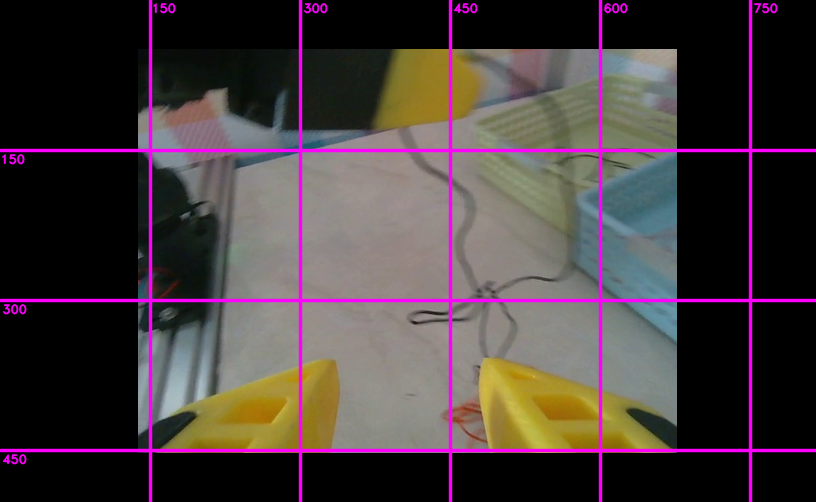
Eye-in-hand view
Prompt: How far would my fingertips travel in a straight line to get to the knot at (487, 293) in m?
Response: Approximately 0.271 m.

